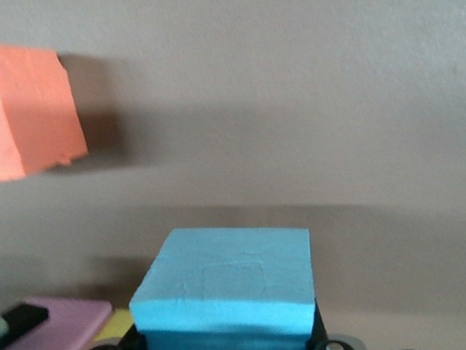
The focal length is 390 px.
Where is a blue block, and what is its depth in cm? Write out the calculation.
Pixel: (223, 301)
Opposite edges: (134, 318), (312, 318)
Apparent span = 312 - 134 = 178 px
Physical span ≈ 5.5 cm
Distance from the camera = focal length · physical span / apparent span = 390 · 5.5 / 178 = 12.1 cm
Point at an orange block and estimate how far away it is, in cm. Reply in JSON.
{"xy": [7, 123], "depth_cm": 17.6}
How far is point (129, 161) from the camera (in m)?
0.235
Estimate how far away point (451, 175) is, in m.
0.217
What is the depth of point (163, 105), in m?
0.225
